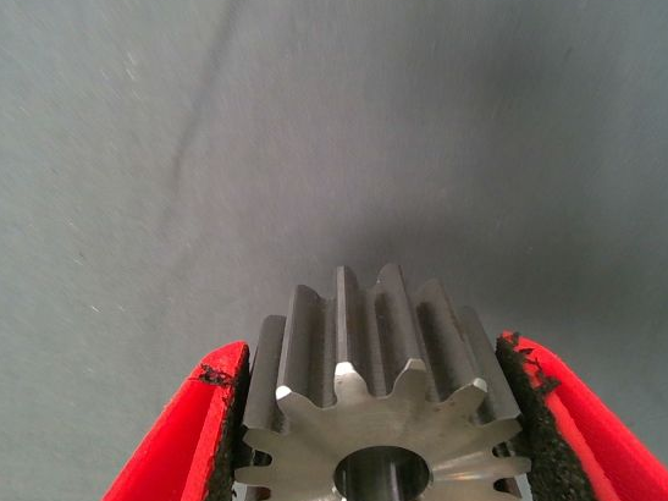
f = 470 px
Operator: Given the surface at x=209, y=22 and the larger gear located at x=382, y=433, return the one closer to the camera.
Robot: larger gear located at x=382, y=433
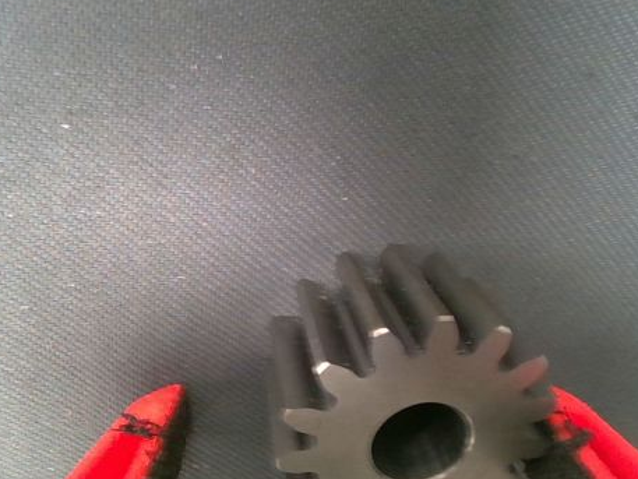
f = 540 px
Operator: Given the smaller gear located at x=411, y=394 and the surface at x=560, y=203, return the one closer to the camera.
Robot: smaller gear located at x=411, y=394
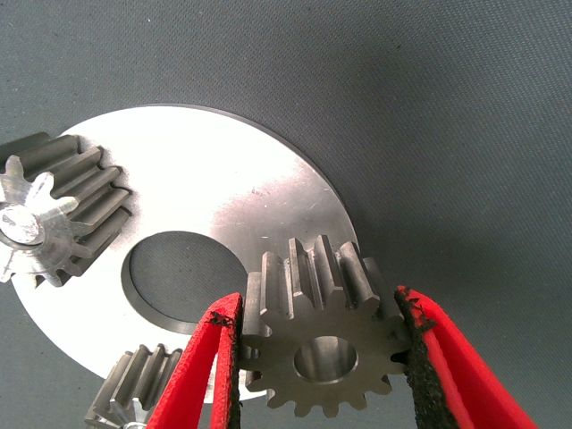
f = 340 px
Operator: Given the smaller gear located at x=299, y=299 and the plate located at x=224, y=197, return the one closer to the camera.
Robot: smaller gear
